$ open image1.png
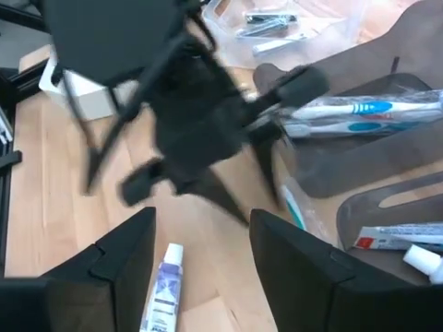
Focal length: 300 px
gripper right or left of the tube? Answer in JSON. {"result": "right"}
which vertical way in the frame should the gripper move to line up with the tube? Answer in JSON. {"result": "down"}
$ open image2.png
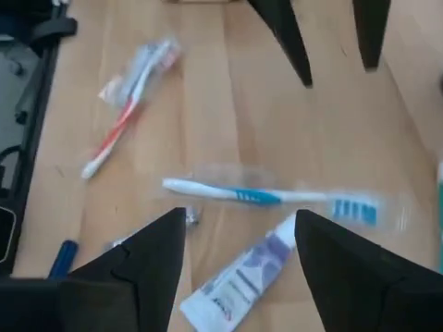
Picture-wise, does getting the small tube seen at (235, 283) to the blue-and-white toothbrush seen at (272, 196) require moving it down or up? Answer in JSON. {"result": "up"}
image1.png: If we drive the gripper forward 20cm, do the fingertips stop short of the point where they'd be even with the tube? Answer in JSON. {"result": false}
